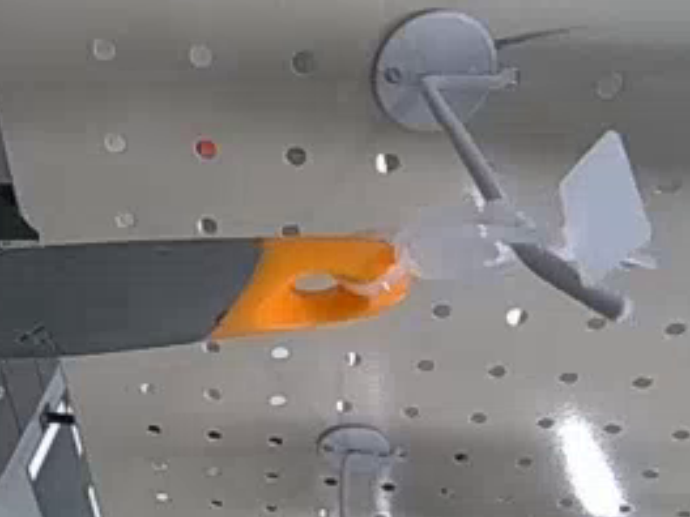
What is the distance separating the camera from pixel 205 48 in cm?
16.0

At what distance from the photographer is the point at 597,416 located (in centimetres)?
25.4

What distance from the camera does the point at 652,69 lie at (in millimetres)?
169

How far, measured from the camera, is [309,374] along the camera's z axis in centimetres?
23.6

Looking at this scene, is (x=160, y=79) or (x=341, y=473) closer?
(x=160, y=79)

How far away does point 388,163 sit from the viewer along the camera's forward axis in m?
0.182

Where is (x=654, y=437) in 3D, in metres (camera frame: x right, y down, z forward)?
(0.132, 0.078, 0.262)

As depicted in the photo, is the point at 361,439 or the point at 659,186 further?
the point at 361,439

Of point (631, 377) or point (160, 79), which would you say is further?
point (631, 377)

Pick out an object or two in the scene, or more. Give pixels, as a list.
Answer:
- dark handle (50, 296)

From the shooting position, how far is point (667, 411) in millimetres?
252

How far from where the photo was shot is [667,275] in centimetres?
21.1

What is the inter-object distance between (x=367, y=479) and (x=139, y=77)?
0.700 ft

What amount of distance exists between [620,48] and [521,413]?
15.1 centimetres

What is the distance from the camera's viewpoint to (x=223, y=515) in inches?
11.78

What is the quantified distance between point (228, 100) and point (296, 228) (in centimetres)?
5.0

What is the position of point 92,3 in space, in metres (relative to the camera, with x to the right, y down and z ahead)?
(-0.070, -0.071, 0.151)

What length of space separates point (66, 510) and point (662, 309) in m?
3.251
